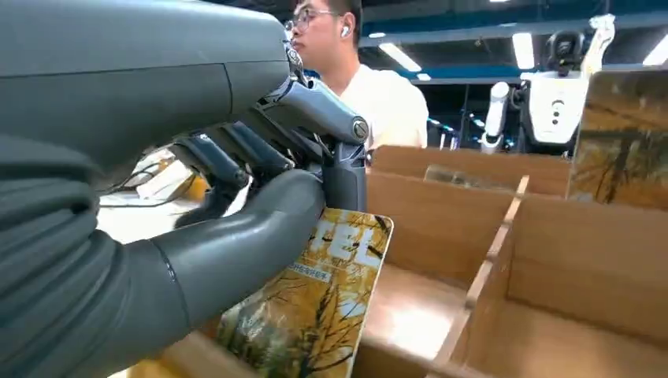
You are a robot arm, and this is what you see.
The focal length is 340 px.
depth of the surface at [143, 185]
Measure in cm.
63.3 centimetres
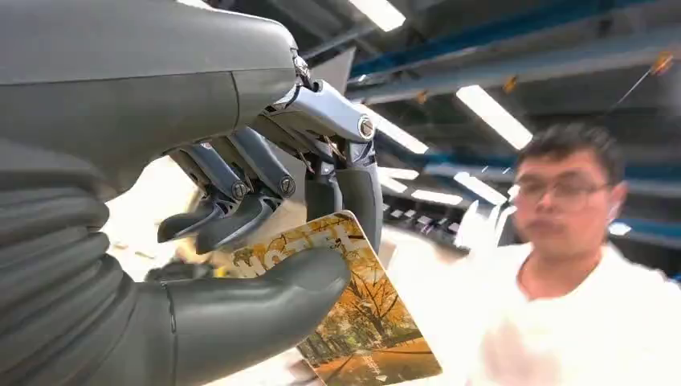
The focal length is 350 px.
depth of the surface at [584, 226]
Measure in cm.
53.3 centimetres
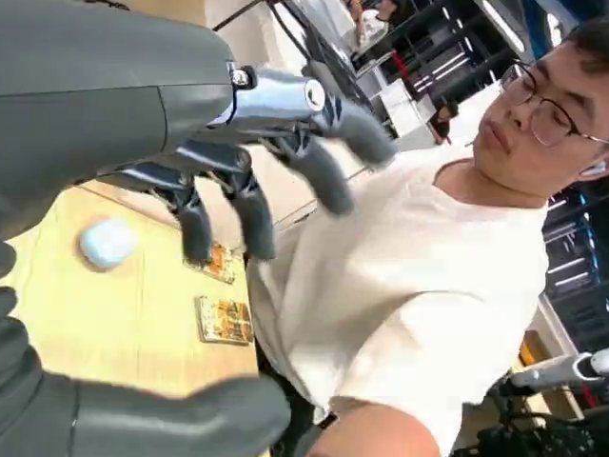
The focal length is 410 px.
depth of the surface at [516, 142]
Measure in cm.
49.5 centimetres
